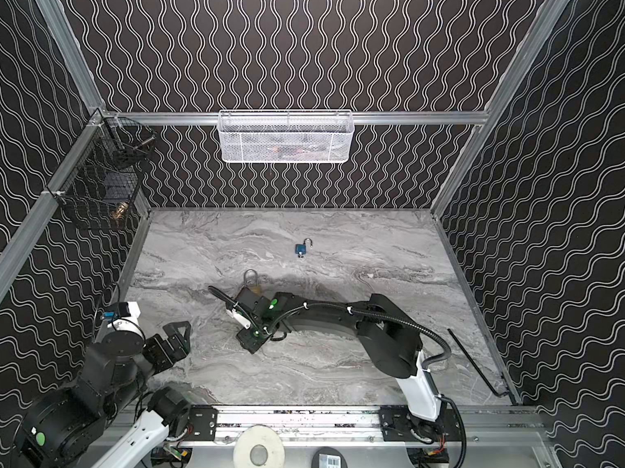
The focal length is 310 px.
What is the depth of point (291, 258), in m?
1.084
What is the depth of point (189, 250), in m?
1.108
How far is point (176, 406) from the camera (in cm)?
66.3
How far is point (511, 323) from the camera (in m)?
0.865
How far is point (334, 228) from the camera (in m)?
1.169
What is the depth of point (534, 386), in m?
0.780
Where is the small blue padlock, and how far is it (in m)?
(300, 248), 1.090 m
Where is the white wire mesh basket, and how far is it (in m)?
(263, 138), 0.616 m
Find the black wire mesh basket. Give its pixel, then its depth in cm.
(99, 190), 95.6 cm
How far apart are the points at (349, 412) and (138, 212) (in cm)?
103.7
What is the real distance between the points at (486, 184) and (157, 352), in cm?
105.4
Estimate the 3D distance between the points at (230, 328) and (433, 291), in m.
0.667
